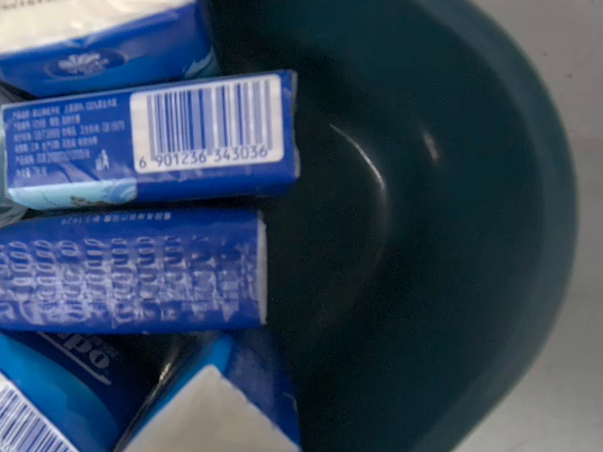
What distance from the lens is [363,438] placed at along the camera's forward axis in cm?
11.8

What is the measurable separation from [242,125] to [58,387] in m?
0.083

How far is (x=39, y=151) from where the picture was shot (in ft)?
0.338

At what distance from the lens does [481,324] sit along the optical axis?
0.113 metres

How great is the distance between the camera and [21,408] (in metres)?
0.107

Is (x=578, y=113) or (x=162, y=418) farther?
(x=578, y=113)

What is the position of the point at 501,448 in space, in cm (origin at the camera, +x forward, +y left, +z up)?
(17.3, -6.1, -6.8)

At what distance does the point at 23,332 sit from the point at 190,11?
9.3cm

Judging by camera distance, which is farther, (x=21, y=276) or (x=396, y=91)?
(x=396, y=91)

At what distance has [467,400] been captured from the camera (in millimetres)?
103

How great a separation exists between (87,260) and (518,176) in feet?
0.316

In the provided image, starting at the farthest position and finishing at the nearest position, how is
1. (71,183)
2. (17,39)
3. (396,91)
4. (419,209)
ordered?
(419,209) > (396,91) > (71,183) > (17,39)

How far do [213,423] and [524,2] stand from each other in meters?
0.147

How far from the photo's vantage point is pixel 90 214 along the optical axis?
111 mm

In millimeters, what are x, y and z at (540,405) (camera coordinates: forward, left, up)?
(173, -71, -53)

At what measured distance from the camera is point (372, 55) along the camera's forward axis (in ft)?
0.414

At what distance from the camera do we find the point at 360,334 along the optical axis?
160 mm

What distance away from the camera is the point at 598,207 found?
170 mm

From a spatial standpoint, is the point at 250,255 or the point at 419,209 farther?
the point at 419,209

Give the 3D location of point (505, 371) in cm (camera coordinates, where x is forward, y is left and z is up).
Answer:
(10.2, -3.7, -2.6)

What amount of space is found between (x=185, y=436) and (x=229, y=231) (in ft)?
0.147

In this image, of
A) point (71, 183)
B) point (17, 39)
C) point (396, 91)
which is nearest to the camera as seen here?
point (17, 39)

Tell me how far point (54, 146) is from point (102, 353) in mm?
69
